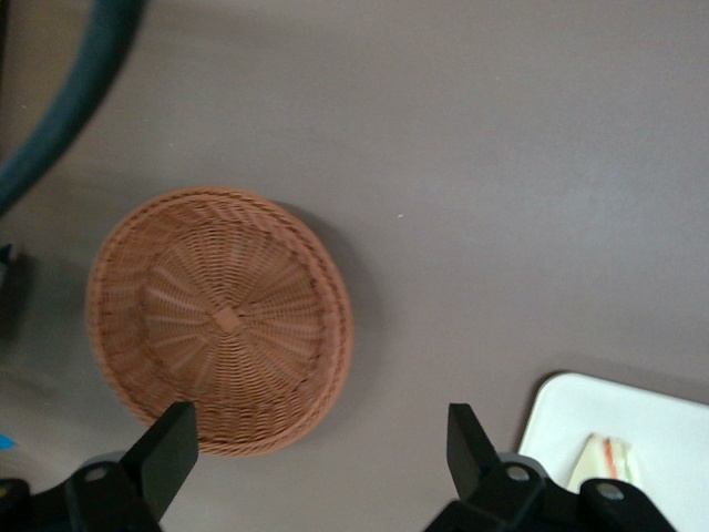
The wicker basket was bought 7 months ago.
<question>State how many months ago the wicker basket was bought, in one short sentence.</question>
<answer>The wicker basket was bought 7 months ago.</answer>
<question>Check which of the point at <609, 81> and the point at <214, 350> is farther from the camera.</question>
<answer>the point at <214, 350></answer>
<question>Report the depth value at the reddish-brown basket seen at <223, 321>.</question>
<answer>48.8 centimeters</answer>
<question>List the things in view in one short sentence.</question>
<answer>In view are a round wicker basket, a white object with rounded corners, a small pale item with an orange stripe, a curved dark teal tube, a bit of blue at the left edge and black gripper fingers.</answer>
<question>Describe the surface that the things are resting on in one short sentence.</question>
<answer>The things are resting on a smooth, plain grey surface.</answer>
<question>i need the depth for the point at <487, 339></question>
<answer>46.8 centimeters</answer>
<question>Give the depth of the point at <81, 275> relative to the camera.</question>
<answer>51.9 centimeters</answer>
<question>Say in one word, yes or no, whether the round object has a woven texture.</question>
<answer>Yes</answer>
